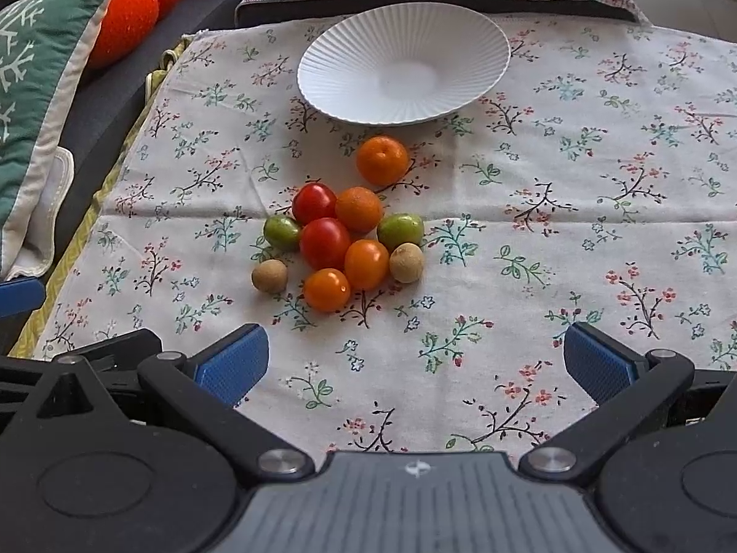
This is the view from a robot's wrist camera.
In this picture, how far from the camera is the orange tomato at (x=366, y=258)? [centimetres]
31.8 cm
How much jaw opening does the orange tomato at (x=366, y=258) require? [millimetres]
31 mm
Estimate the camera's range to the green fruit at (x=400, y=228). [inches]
13.1 in
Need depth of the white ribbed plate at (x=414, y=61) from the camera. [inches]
18.8 in
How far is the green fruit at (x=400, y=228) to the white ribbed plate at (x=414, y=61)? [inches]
9.0 in
